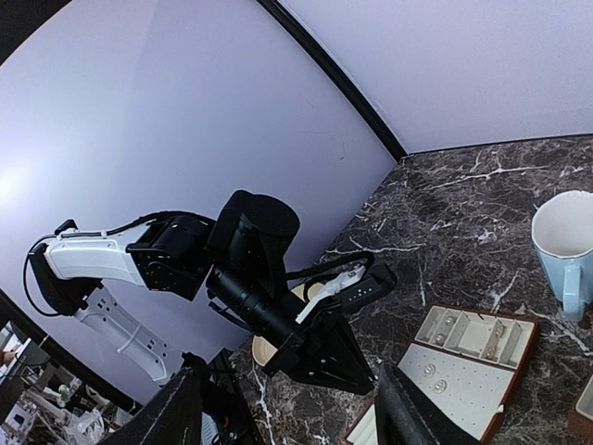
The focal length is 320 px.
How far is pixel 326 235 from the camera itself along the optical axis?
825 mm

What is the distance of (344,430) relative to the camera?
350 millimetres

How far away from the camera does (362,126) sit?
0.848m

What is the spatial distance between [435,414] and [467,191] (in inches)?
22.05

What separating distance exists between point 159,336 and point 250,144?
1.678ft

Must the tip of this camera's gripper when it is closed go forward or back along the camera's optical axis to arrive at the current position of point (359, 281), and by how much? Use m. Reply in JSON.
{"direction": "forward", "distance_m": 0.177}

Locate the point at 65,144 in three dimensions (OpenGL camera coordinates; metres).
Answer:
(-0.506, 0.180, -0.586)

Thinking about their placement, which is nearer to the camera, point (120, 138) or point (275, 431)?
point (275, 431)

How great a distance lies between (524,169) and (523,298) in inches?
10.24

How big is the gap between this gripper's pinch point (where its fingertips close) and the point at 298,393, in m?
0.430

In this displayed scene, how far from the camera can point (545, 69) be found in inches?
14.32

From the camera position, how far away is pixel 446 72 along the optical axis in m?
0.546

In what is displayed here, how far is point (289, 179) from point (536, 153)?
558 mm

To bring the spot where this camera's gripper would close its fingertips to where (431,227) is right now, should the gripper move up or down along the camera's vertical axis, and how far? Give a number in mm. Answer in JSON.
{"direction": "up", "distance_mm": 44}

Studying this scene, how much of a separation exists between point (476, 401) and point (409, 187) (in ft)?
1.735

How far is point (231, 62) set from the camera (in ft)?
2.320

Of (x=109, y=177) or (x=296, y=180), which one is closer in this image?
(x=109, y=177)

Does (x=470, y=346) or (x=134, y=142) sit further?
(x=134, y=142)

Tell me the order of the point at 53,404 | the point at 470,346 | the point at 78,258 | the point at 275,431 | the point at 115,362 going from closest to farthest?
the point at 470,346 → the point at 78,258 → the point at 275,431 → the point at 115,362 → the point at 53,404

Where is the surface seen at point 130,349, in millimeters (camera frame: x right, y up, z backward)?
(-252, -201, -438)

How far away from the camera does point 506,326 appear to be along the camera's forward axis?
0.286 metres

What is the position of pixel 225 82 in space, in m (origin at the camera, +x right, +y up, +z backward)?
(-0.150, 0.338, -0.708)

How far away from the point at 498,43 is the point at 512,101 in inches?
4.76

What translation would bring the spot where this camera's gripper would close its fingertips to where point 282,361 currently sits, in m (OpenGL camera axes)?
(-0.005, -0.074, -0.178)

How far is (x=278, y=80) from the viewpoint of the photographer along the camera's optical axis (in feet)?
2.471

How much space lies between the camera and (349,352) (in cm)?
28.9

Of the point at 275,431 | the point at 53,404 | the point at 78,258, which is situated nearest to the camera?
the point at 78,258
